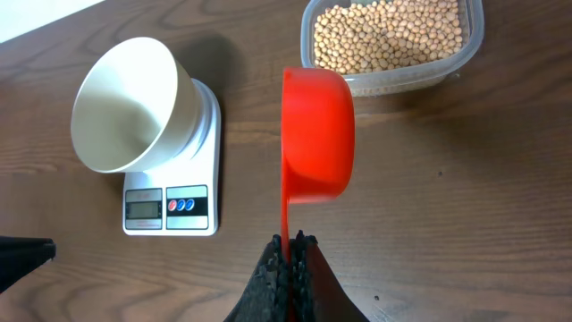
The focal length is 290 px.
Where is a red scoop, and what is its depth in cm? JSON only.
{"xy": [318, 124], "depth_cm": 9.8}
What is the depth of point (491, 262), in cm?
25.5
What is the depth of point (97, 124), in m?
0.376
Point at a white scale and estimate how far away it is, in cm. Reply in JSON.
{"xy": [170, 191], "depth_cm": 37.9}
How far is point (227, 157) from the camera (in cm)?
38.3
